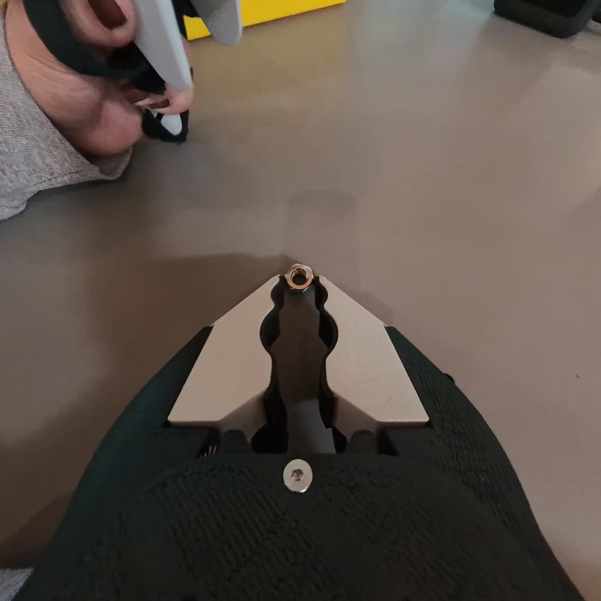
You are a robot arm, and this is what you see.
From the camera's viewpoint, the farther of the surface at x=382, y=145 and the surface at x=369, y=315 is the surface at x=382, y=145.
Of the two, the surface at x=262, y=359 and the surface at x=229, y=116, the one nearest the camera is the surface at x=262, y=359.
The z-distance from the camera to the surface at x=197, y=3 is 4.5 inches.
Measured from the camera, the surface at x=458, y=99 is 7.8 inches away.
The distance from the camera to the surface at x=382, y=57 is 8.5 inches.
The surface at x=382, y=145 and the surface at x=262, y=359 sit about 7.3 inches from each other.
